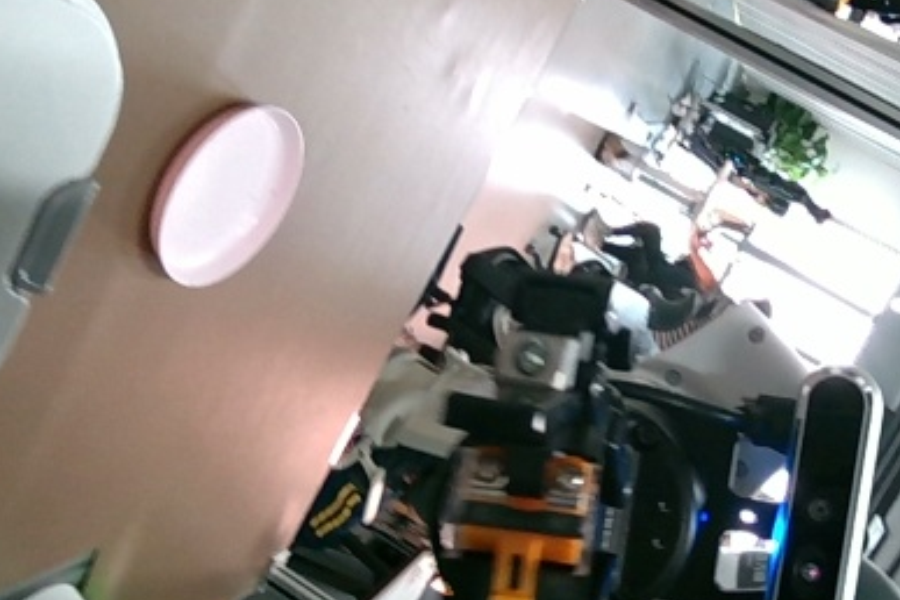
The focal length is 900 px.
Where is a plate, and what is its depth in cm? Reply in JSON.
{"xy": [231, 180], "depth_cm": 84.6}
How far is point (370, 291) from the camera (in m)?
1.36
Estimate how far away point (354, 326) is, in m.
1.38
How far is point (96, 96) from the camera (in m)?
0.43
